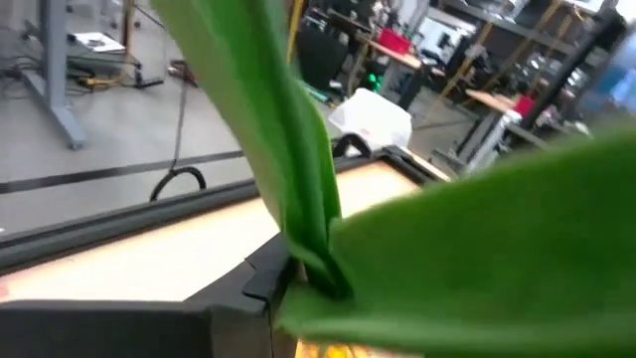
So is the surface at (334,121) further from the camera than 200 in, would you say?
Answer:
No.
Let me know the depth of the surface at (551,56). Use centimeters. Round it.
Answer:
~392 cm.
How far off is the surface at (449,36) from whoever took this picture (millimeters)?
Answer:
~4503 mm.
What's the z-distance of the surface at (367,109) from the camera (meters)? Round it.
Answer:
~2.38 m.
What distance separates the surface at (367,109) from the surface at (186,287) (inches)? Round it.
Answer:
~88 in.
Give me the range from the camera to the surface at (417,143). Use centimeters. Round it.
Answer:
~375 cm.
